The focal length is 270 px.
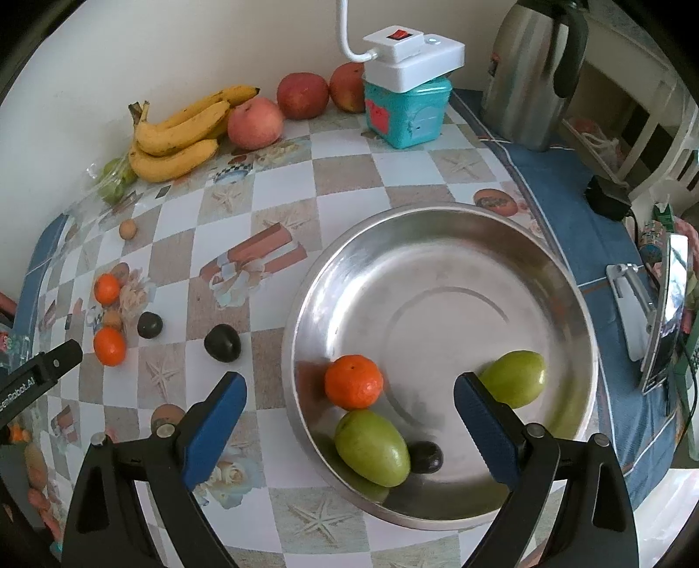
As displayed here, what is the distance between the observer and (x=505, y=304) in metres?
0.193

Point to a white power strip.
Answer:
[415,54]

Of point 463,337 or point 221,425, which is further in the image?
point 463,337

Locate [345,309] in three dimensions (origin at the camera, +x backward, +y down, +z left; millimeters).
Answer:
(-200, 7, 2)

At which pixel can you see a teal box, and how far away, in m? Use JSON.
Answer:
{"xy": [408, 114], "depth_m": 0.221}

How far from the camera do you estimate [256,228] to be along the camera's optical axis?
23.8 cm

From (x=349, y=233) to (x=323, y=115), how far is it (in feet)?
0.826

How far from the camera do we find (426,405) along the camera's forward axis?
6.82 inches

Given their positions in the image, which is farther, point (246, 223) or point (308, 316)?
point (246, 223)

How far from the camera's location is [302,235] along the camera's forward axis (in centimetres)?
23.1

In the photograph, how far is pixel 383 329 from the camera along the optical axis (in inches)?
7.71

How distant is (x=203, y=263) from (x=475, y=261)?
0.813 ft

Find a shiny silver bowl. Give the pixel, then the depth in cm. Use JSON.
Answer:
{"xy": [437, 227], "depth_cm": 20.3}

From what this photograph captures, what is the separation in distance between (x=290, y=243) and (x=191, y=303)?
0.108 m

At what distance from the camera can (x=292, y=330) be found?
0.551 feet

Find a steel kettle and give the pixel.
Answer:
(530, 74)

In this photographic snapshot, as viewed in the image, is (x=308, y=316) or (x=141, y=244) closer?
(x=308, y=316)

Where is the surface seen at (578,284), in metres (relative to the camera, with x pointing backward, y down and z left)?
(-0.194, -0.016, -0.230)

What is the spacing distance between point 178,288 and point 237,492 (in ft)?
0.629

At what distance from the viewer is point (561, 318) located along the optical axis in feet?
0.556

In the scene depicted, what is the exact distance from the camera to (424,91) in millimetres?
196
